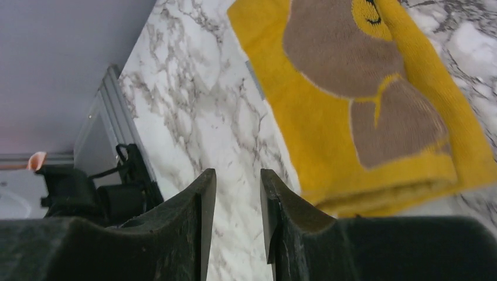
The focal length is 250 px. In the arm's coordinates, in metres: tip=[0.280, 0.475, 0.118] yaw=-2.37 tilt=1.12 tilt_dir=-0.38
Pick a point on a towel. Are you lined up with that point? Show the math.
Towel: at (388, 147)
Where the gripper would land if it went straight down: (308, 170)
Offset right in the image ≈ 0.067 m
Offset up in the image ≈ 0.016 m
Image right, in the arm's axes = (cos(yaw), sin(yaw)) = (cos(-2.37), sin(-2.37)) = (-0.717, -0.697)
Image up, in the arm's axes = (-sin(yaw), cos(yaw)) = (0.697, -0.717)
Move = offset right × image right + offset up × image up = 0.067 × (-0.717, -0.697) + 0.016 × (0.697, -0.717) = (-0.037, -0.058) m
Target = tip + move = (0.280, 0.475) + (-0.037, -0.058) = (0.243, 0.417) m
Distance to move = √((-0.037)² + (-0.058)²) = 0.069 m
Lined up (within 0.02 m)? 0.069 ≥ 0.02, so no
